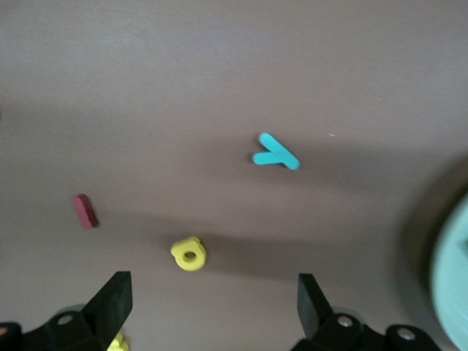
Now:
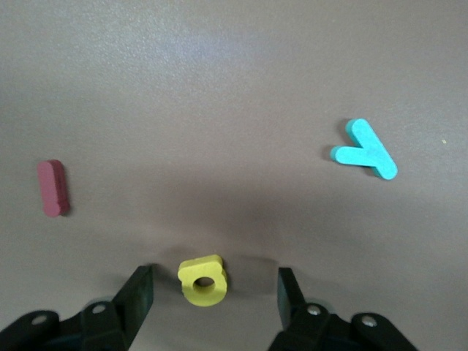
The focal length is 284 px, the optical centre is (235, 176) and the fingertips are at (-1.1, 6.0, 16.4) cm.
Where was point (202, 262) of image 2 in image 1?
[185, 242]
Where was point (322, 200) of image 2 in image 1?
[254, 190]
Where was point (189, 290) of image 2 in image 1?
[180, 262]
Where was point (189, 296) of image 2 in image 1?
[182, 265]
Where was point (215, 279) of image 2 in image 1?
[196, 252]
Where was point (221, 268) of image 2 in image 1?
[199, 245]
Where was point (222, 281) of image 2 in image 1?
[200, 253]
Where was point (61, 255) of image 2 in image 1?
[98, 252]
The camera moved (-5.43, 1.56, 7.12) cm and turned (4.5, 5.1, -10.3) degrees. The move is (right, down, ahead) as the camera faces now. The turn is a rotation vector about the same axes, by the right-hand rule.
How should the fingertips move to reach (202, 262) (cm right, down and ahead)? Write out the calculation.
In image 1: (185, 242)
Lens distortion: small
Without the rotation = (185, 242) rotated by (-4.5, -5.1, 10.3) degrees = (144, 255)
Parallax in x = 144 - 202 = -58 px
Pixels from centre = 144 - 235 = -91 px
Depth = (focal length * move right - pixels from centre * move ahead) / parallax = (284 * (-5.43) - (-91) * 7.12) / (-58) = (-1542.12 - (-647.92)) / (-58) = -894.2 / (-58) = 15.4 cm
Right of the camera = (x - centre x) * depth / focal length = (202 - 235) * 15.4 / 284 = -1.8 cm
Down from the camera = (y - centre y) * depth / focal length = (262 - 176) * 15.4 / 284 = 4.7 cm
Offset = (right, down, depth) - fingertips = (-1.8, 4.7, 15.4) - (-1.1, 6.0, 16.4) = (-0.7, -1.3, -1.0) cm
Between the fingers? maybe
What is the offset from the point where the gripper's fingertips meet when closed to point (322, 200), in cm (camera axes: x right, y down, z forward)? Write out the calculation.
In image 1: (254, 190)
Lens distortion: small
Without the rotation = (254, 190) rotated by (-4.5, -5.1, 10.3) degrees = (224, 213)
Parallax in x = 224 - 322 = -98 px
Pixels from centre = 224 - 235 = -11 px
Depth = (focal length * move right - pixels from centre * move ahead) / parallax = (284 * (-5.43) - (-11) * 7.12) / (-98) = (-1542.12 - (-78.32)) / (-98) = -1463.8 / (-98) = 14.9 cm
Right of the camera = (x - centre x) * depth / focal length = (322 - 235) * 14.9 / 284 = 4.6 cm
Down from the camera = (y - centre y) * depth / focal length = (200 - 176) * 14.9 / 284 = 1.3 cm
Offset = (right, down, depth) - fingertips = (4.6, 1.3, 14.9) - (-1.1, 6.0, 16.4) = (5.7, -4.7, -1.5) cm
Between the fingers? no
